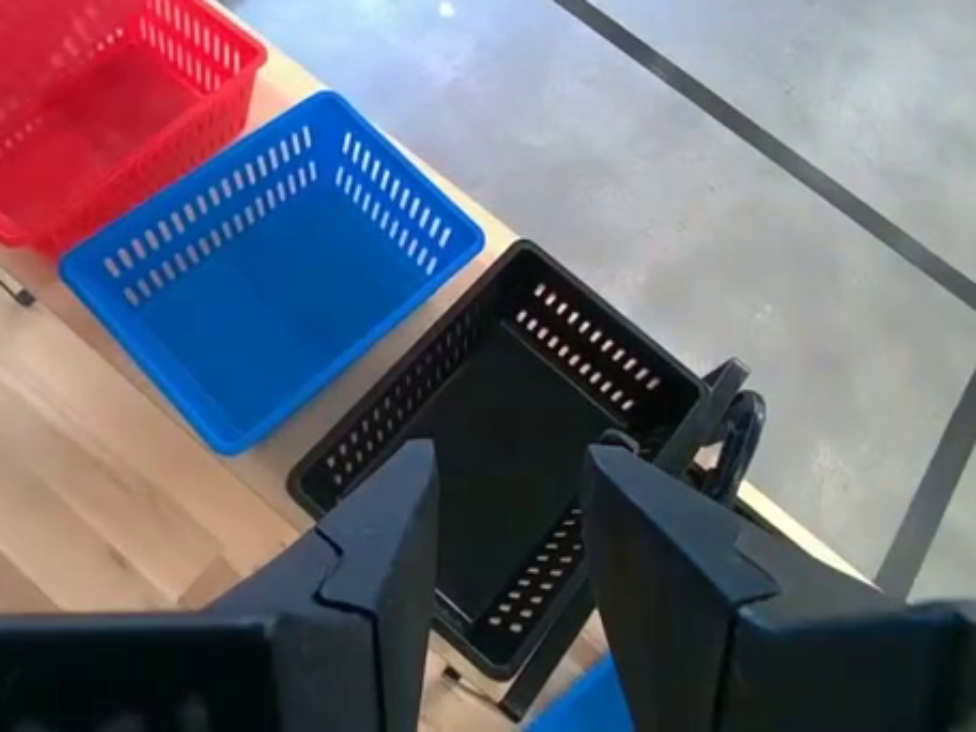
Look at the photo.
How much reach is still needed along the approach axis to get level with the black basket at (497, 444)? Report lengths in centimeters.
Something like 21.1 centimetres.

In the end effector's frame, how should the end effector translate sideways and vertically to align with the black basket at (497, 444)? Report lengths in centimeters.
Move 1.5 centimetres to the right and 10.9 centimetres down.

